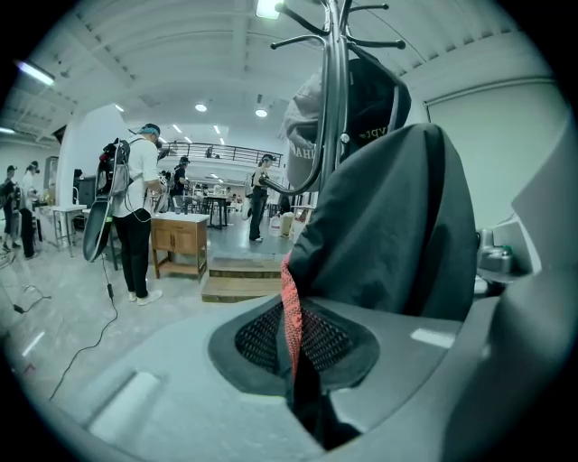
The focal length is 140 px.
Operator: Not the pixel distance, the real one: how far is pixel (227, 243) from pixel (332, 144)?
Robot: 245 centimetres
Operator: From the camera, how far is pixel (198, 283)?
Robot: 139 centimetres
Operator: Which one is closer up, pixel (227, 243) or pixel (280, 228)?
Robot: Pixel (227, 243)
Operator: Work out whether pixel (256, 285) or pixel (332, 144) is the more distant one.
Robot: Pixel (256, 285)
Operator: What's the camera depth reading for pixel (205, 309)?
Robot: 106 centimetres
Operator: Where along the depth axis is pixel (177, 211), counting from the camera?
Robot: 149 centimetres
